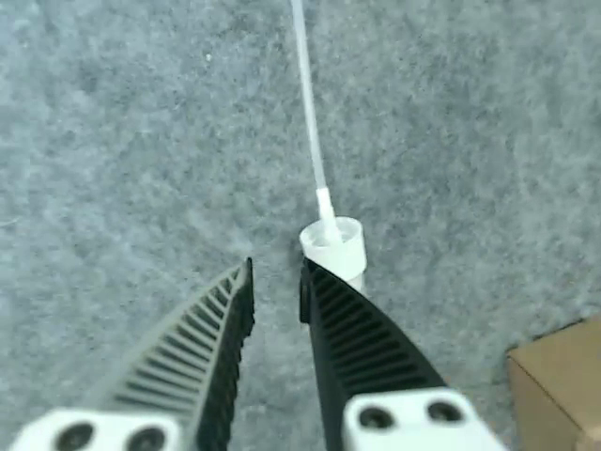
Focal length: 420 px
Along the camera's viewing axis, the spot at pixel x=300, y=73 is 173 millimetres out.
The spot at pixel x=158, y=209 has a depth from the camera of 177 millimetres.
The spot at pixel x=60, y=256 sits 179 millimetres from the camera.
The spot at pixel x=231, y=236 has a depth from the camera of 184 millimetres.
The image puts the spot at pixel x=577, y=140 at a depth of 205 millimetres.
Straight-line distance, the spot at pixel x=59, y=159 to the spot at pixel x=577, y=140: 233 millimetres.
